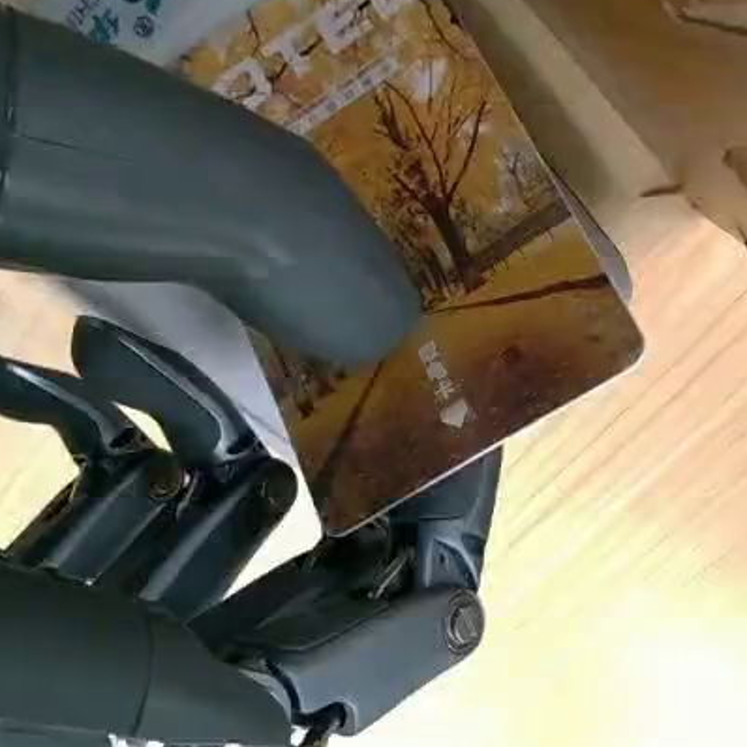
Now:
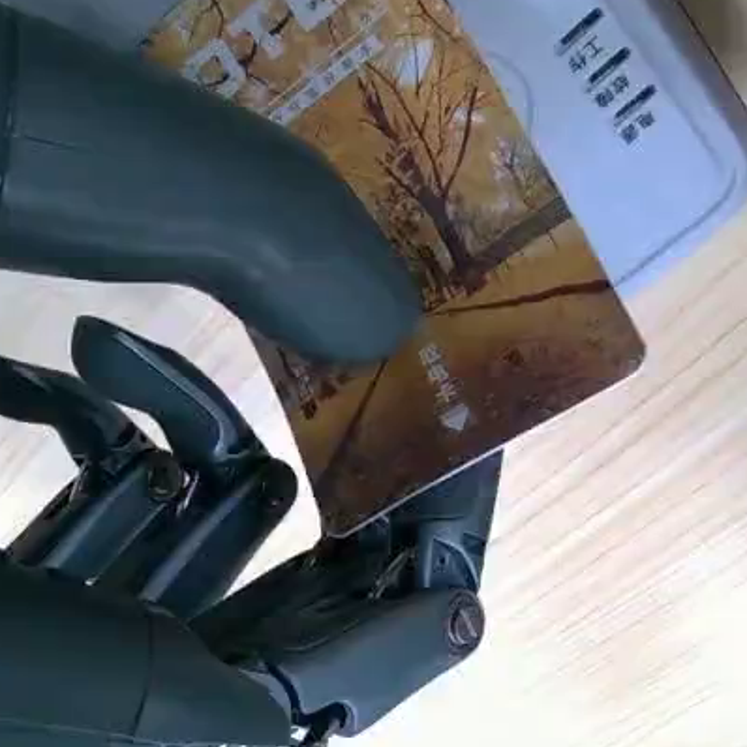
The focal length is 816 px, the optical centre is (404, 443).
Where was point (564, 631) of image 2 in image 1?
[493, 696]
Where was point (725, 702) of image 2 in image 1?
out of view
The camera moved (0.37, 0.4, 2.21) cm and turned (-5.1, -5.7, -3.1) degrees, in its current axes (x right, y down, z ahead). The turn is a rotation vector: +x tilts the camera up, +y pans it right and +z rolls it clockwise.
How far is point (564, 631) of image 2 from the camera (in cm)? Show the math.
Same point in image 1: (493, 696)
Lens distortion: small
Corrected for the turn = (493, 696) rotated by (5.1, 5.7, 3.1) degrees = (561, 628)
Disparity in x = 561 - 564 = -3 px, too small to triangulate
Depth ≈ 26.9 cm
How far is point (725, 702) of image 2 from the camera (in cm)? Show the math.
Same point in image 1: out of view, so can't triangulate
Depth ≈ 30.8 cm
